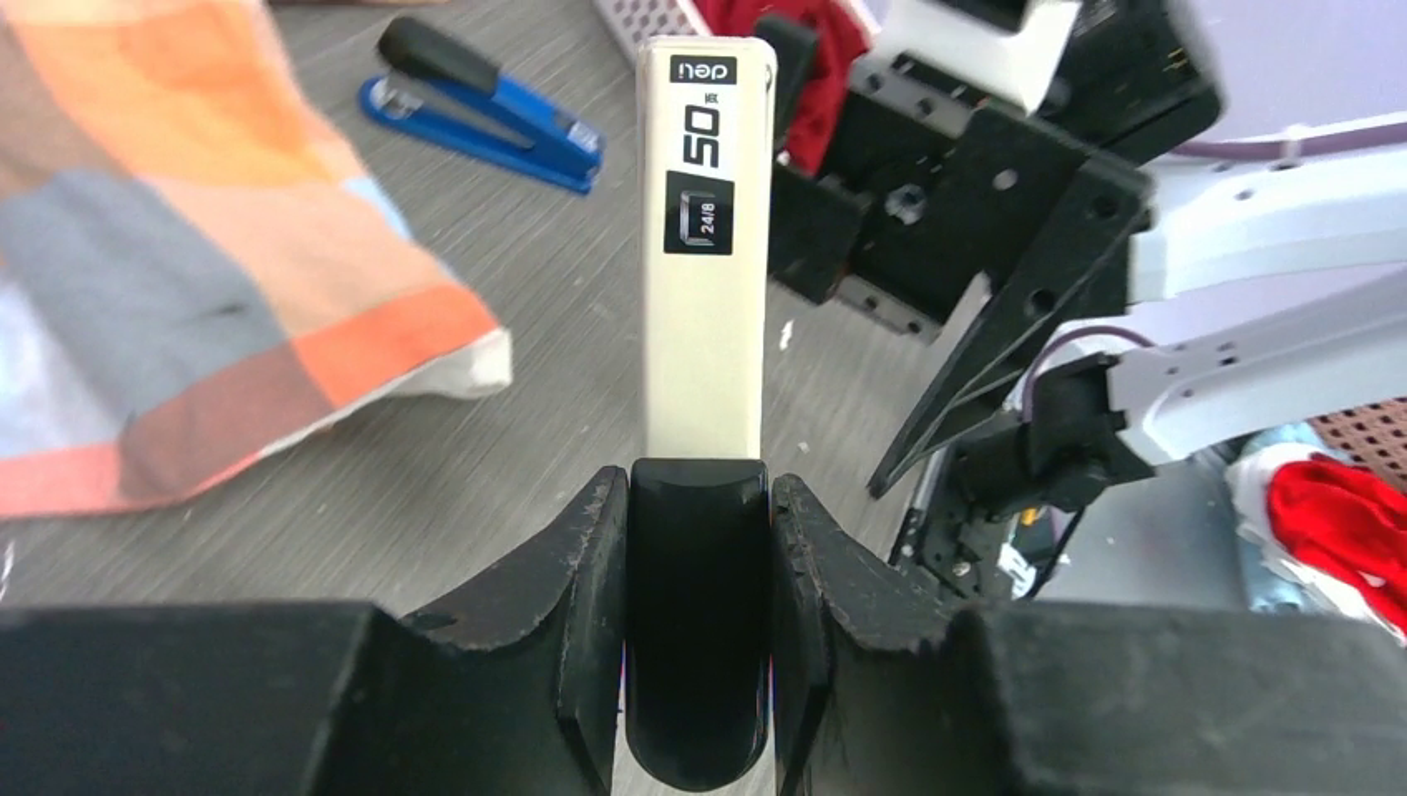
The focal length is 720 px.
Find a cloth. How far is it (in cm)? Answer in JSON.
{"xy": [199, 249], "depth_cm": 29.2}
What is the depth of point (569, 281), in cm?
47.0
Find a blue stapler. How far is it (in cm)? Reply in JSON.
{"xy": [490, 113], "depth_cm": 44.1}
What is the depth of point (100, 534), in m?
0.303
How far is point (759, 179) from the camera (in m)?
0.128
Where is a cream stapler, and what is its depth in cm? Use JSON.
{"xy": [709, 249], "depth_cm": 12.7}
